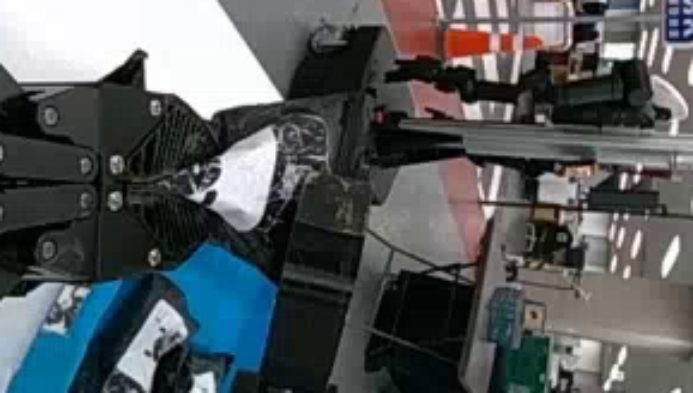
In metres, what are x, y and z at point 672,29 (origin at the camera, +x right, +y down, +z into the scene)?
(2.044, -1.046, 3.072)

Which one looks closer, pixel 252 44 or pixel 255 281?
pixel 255 281

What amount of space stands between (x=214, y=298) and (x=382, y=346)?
257.0 centimetres

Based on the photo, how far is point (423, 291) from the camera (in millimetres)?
3011

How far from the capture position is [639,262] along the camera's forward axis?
829.5cm

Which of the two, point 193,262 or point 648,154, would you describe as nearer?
point 193,262

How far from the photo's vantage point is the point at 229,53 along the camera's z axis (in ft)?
1.85

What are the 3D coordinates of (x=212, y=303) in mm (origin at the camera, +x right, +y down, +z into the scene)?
(-145, 116, 581)

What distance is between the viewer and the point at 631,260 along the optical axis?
8348 mm

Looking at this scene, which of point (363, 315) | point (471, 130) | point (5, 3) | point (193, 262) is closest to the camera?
point (5, 3)

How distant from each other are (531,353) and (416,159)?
1.85 metres

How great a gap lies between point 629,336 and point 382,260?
4897 millimetres

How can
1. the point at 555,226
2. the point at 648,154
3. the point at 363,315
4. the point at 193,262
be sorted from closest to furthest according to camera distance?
the point at 193,262
the point at 648,154
the point at 363,315
the point at 555,226

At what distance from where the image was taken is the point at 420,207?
12.931 feet

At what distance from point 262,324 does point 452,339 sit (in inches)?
90.24

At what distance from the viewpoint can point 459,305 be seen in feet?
9.40

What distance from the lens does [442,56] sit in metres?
3.98

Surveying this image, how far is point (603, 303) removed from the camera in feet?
22.25

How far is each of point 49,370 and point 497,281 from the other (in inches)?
102.95

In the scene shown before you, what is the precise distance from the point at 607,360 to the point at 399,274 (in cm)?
733.7

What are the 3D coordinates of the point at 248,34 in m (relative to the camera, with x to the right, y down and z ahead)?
(-0.335, -0.558, 1.794)

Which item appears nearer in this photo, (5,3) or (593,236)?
(5,3)

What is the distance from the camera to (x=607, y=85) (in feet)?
5.25
